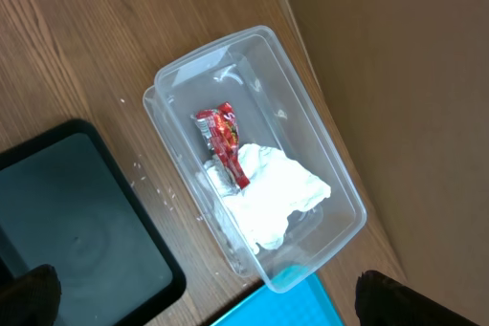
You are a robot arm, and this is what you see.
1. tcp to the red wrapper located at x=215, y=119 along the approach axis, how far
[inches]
15.0 in
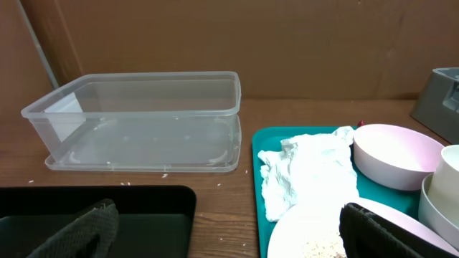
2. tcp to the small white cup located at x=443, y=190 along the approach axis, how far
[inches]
4.7 in
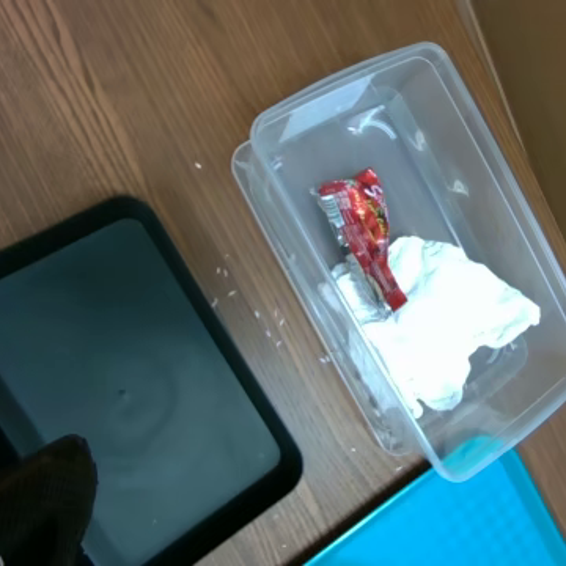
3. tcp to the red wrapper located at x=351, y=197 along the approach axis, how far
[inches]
15.0 in
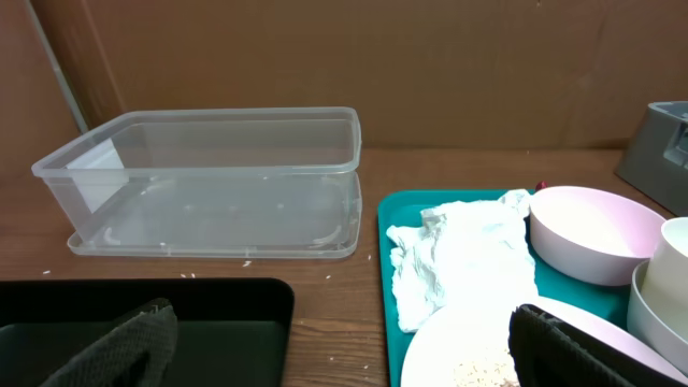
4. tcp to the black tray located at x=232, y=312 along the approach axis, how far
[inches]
5.8 in
